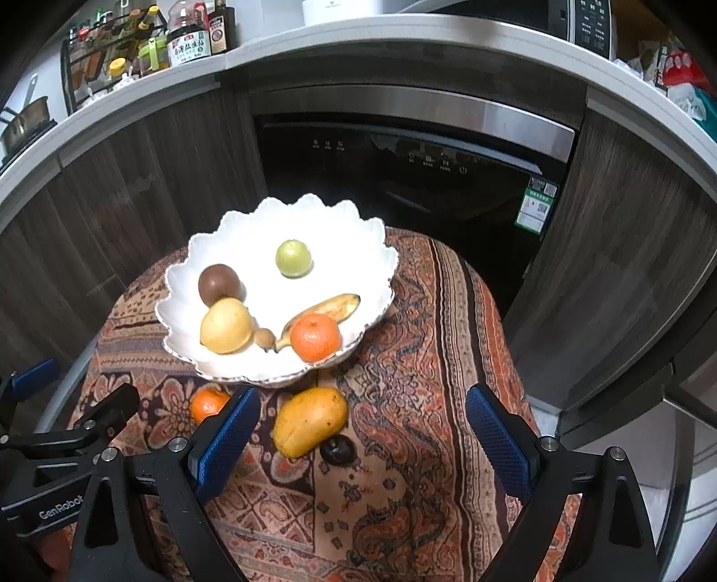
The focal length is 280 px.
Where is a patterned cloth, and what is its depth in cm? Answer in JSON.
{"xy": [421, 508], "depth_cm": 18.4}
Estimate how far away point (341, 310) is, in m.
0.292
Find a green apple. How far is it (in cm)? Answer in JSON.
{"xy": [295, 261], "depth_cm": 33.5}
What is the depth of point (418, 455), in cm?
21.6
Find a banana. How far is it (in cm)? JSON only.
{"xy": [344, 304], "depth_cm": 29.3}
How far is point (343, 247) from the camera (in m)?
0.359
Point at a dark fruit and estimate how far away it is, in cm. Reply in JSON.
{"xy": [337, 449], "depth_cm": 20.8}
